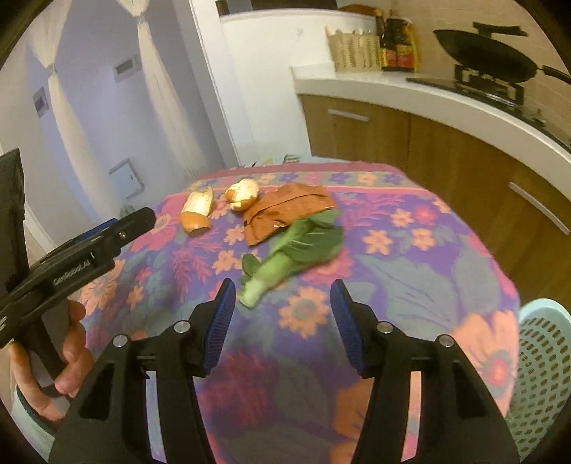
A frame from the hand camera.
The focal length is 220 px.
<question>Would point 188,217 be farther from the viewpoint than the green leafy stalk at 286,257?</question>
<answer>Yes.</answer>
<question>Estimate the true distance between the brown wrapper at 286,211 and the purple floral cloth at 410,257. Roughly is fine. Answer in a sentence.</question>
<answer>The real-world distance between the brown wrapper at 286,211 and the purple floral cloth at 410,257 is approximately 13 centimetres.</answer>
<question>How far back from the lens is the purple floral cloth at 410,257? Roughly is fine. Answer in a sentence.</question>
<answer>The photo places the purple floral cloth at 410,257 at a depth of 18 centimetres.</answer>
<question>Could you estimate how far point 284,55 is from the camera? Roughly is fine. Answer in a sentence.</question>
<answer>Point 284,55 sits 51 centimetres from the camera.</answer>
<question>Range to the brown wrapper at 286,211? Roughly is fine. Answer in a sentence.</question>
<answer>From the viewpoint of this photo, the brown wrapper at 286,211 is 21 centimetres away.</answer>
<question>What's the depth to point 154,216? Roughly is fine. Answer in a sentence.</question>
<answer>The estimated depth of point 154,216 from the camera is 15 centimetres.</answer>
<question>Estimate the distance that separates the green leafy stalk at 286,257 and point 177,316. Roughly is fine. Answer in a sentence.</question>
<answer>Going straight from the green leafy stalk at 286,257 to point 177,316 covers 13 centimetres.</answer>
